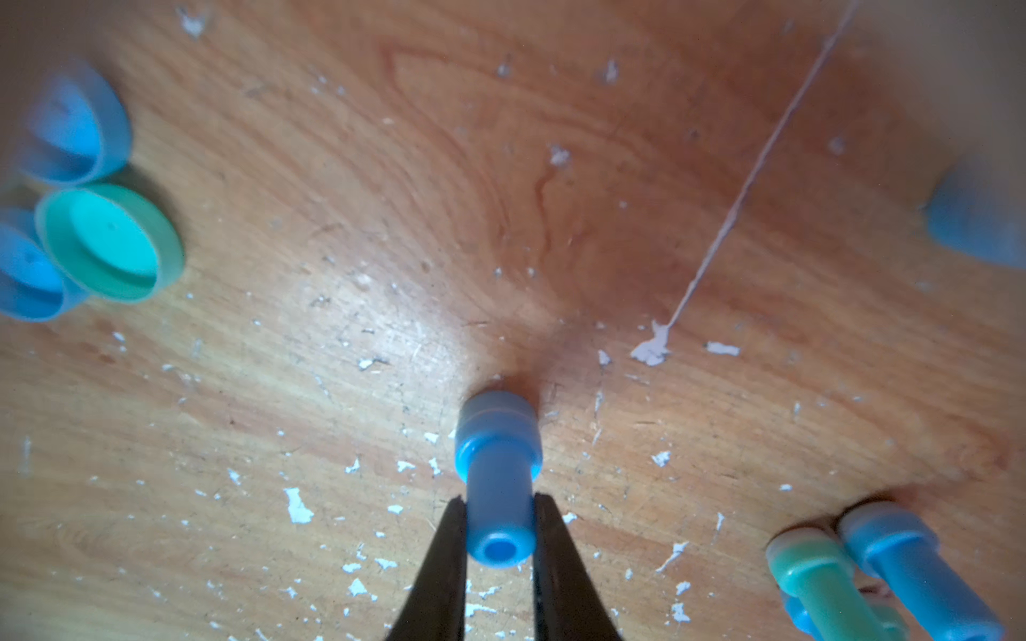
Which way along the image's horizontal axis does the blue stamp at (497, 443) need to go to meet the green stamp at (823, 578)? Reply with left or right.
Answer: right
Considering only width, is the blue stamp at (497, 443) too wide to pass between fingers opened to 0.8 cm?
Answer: yes
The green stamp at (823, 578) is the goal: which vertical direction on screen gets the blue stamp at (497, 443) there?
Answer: down
